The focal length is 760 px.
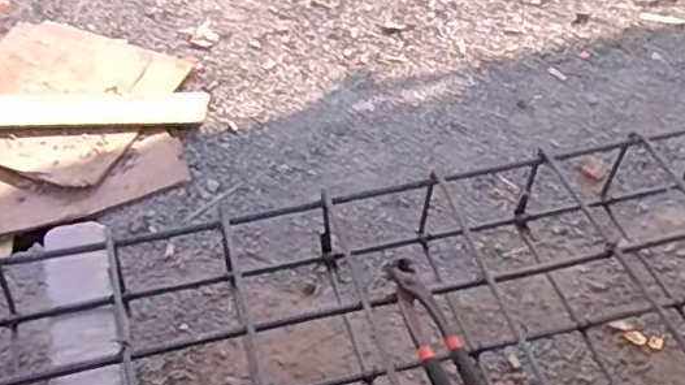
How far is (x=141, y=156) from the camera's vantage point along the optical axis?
1300mm

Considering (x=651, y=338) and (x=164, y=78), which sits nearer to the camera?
(x=651, y=338)

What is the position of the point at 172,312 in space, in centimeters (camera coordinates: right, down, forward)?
(-24.2, 17.1, 107.8)

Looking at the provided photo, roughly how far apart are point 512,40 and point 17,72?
37.51 inches

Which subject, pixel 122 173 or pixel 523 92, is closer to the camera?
pixel 122 173

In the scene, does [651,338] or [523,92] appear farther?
[523,92]

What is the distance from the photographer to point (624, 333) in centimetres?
107.8

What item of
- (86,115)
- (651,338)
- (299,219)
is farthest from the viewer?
(86,115)

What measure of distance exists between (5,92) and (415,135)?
0.731m

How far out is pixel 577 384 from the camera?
1.022m

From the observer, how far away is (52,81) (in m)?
1.381

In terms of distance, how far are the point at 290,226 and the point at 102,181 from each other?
32.8 centimetres

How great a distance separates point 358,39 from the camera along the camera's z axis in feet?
5.126

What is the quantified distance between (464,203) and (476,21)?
20.68 inches

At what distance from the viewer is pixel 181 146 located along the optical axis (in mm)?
1313

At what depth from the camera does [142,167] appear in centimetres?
127.9

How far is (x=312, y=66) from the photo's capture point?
1503 mm

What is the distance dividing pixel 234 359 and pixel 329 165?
408 millimetres

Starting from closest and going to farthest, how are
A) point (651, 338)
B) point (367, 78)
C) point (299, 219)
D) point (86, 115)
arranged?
1. point (651, 338)
2. point (299, 219)
3. point (86, 115)
4. point (367, 78)

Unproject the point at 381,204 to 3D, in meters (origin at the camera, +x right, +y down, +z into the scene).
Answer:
(0.063, 0.020, 1.240)

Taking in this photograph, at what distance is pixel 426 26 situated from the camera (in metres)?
1.592

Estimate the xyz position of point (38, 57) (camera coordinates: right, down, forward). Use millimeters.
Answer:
(-567, -251, 1418)

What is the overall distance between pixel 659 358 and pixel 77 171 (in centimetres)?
94.1
